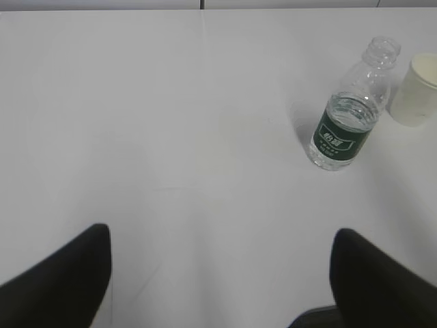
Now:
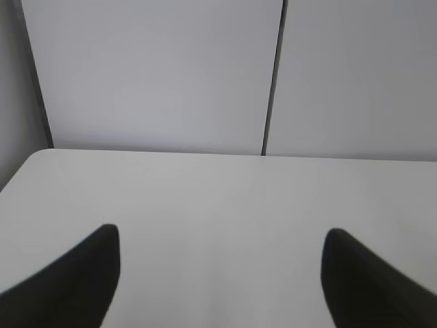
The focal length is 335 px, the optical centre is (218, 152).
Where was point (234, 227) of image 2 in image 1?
[178, 64]
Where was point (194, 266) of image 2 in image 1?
[147, 91]
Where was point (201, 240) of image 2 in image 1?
[152, 75]
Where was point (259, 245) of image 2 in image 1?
[199, 75]
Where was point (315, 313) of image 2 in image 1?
[240, 112]
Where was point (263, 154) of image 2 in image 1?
[202, 7]
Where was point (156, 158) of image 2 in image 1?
[102, 13]
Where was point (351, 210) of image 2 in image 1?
[275, 46]
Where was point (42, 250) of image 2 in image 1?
[17, 89]
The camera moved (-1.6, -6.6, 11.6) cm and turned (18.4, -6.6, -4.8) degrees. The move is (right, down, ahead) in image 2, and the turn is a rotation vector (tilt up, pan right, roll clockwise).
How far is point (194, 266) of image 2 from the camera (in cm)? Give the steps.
In image 1: (147, 91)
Lens distortion: small
With the camera's turn undone = (147, 91) rotated by (-18.4, 6.6, 4.8) degrees = (188, 196)
Disparity in y = 196 − 266 = -70 px
Pixels from centre = 196 − 152 = 44 px
Depth = (focal length × move down − pixels from centre × move ahead) / disparity = (335 × (-6.6) − 44 × 11.6) / (-70) = (-2211 − 510.4) / (-70) = -2721.4 / (-70) = 38.9 cm
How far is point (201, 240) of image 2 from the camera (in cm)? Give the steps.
In image 1: (152, 75)
Lens distortion: small
With the camera's turn undone = (152, 75) rotated by (-18.4, 6.6, 4.8) degrees = (195, 181)
Disparity in y = 181 − 240 = -59 px
Pixels from centre = 181 − 152 = 29 px
Depth = (focal length × move down − pixels from centre × move ahead) / disparity = (335 × (-6.6) − 29 × 11.6) / (-59) = (-2211 − 336.4) / (-59) = -2547.4 / (-59) = 43.2 cm
